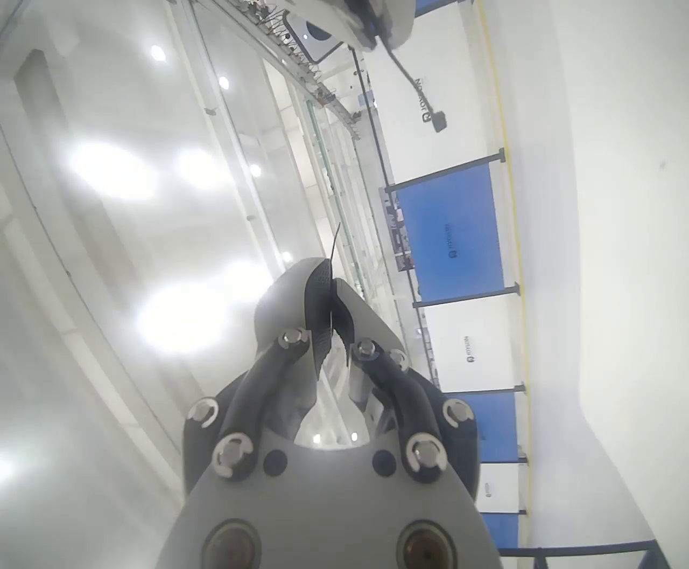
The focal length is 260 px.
Input: Could you check if point (x=464, y=357) is closer to the camera than 20ft? Return a boolean.
Output: True
Input: Could you check if point (x=127, y=482) is closer to the camera than 20ft? Return a boolean.
Output: True
Input: Could you check if point (x=198, y=436) is closer to the camera than 0.4ft? Return a boolean.
Output: True
Input: Could you check if point (x=421, y=216) is closer to the camera than 20ft? Return a boolean.
Output: True
